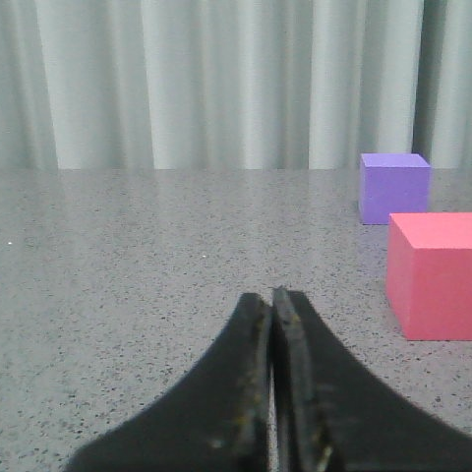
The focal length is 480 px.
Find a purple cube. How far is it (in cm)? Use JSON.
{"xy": [394, 179], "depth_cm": 46.2}
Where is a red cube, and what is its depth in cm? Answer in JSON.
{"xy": [451, 261], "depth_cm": 27.5}
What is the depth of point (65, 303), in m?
0.341
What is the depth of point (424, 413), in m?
0.068
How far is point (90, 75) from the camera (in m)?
0.694
